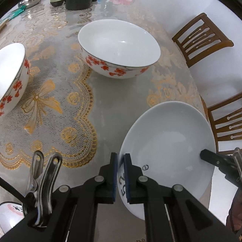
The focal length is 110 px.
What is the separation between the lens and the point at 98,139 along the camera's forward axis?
16.6 centimetres

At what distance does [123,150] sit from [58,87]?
0.483 feet

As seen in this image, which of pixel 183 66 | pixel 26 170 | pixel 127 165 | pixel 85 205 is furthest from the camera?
pixel 183 66

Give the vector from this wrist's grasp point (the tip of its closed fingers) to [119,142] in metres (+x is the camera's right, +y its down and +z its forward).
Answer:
(0.000, -0.009, 0.044)

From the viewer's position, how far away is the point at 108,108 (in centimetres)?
18.0

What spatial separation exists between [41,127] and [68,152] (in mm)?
59

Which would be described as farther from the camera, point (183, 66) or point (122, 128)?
point (183, 66)

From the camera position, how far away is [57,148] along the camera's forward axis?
0.479 feet

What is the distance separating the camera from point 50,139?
146 millimetres

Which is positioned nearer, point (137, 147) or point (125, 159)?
point (125, 159)

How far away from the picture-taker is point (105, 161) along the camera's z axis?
16.0 centimetres

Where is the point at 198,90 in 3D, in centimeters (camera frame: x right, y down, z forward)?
(72.1, -29.1, 84.7)

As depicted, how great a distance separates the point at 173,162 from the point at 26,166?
236 mm

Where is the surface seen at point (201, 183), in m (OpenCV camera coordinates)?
(0.136, 0.103, 0.133)

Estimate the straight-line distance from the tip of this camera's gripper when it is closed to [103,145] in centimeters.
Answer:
4.4

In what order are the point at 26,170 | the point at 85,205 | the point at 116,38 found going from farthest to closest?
the point at 116,38 → the point at 26,170 → the point at 85,205

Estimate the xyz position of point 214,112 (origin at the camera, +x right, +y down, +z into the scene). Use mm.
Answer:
(678, -70, 614)

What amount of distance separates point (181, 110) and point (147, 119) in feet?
0.196

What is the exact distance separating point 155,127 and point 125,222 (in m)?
0.174

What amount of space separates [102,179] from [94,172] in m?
0.089

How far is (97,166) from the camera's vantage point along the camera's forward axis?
156 mm

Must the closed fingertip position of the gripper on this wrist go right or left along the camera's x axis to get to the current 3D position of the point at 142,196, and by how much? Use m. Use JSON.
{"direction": "right", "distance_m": 0.017}

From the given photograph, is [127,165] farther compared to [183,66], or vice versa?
[183,66]

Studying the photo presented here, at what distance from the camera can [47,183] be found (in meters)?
0.054

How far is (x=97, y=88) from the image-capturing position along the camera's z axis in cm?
18.3

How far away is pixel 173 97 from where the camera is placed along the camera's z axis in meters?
0.224

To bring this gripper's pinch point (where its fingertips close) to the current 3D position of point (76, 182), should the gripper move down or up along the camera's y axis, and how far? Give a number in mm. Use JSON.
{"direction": "down", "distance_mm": 50}
